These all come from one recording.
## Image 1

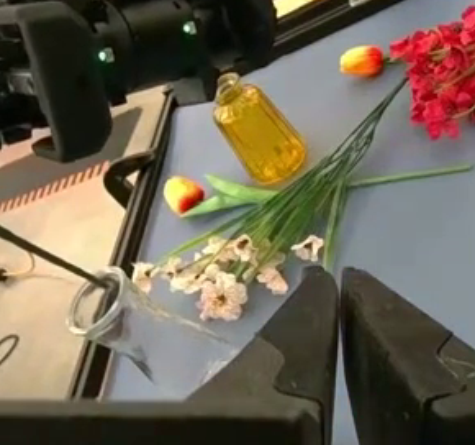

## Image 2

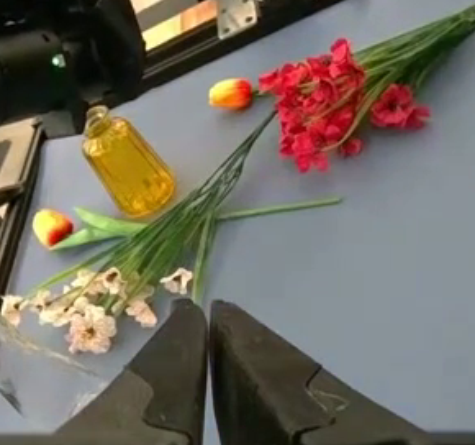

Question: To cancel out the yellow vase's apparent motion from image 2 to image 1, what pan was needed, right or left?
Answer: right

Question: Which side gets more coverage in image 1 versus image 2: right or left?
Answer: left

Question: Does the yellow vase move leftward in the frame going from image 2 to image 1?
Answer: no

